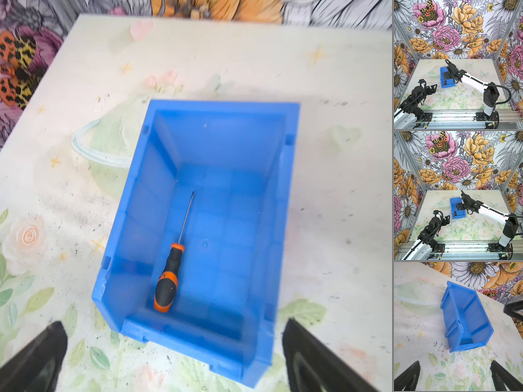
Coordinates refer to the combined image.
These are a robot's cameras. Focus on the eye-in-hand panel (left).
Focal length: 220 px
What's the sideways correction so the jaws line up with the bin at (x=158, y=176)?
16 millimetres left
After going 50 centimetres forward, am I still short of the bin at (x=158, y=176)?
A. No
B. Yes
A
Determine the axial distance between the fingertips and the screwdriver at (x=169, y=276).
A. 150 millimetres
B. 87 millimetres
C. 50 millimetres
A
